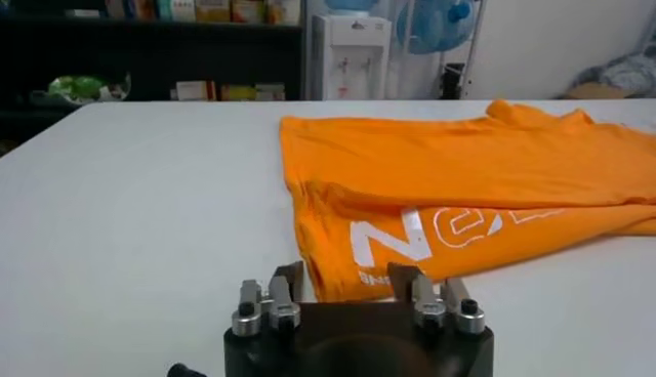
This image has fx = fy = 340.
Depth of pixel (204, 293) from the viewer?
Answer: 8.3 inches
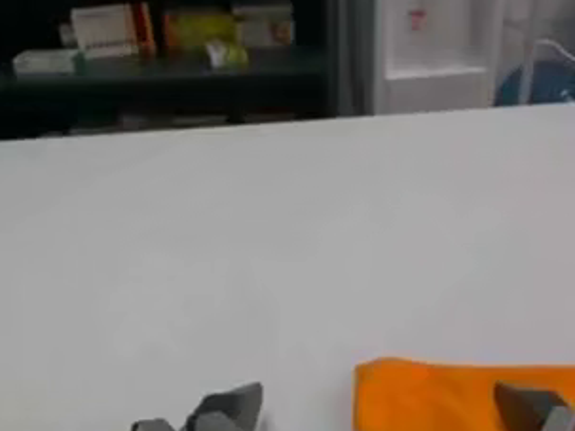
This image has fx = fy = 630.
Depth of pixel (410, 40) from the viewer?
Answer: 53.9 inches
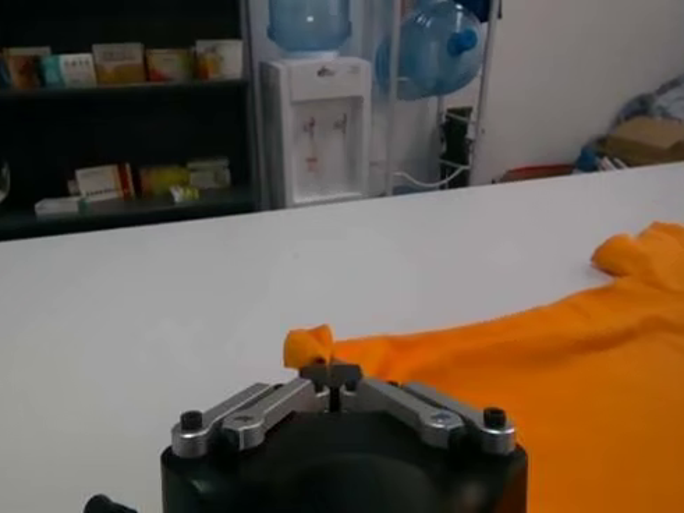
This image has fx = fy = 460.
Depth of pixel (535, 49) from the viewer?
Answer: 78.1 inches
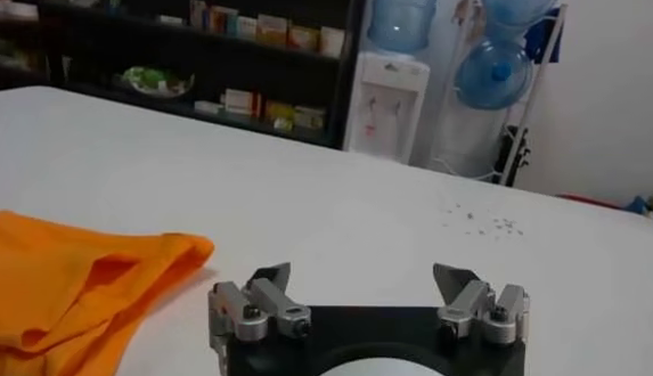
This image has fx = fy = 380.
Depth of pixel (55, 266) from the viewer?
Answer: 12.3 inches
